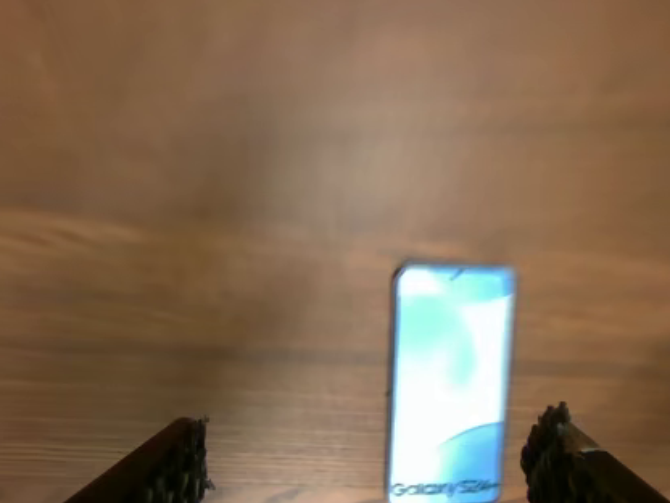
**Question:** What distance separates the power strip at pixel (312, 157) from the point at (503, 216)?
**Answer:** This image doesn't seem to have a power strip in it.

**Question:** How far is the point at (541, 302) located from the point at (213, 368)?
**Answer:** ~21.4 centimetres

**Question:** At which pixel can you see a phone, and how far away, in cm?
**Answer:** (450, 381), 32.8 centimetres

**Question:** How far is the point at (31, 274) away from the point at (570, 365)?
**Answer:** Roughly 34.2 centimetres in a straight line.

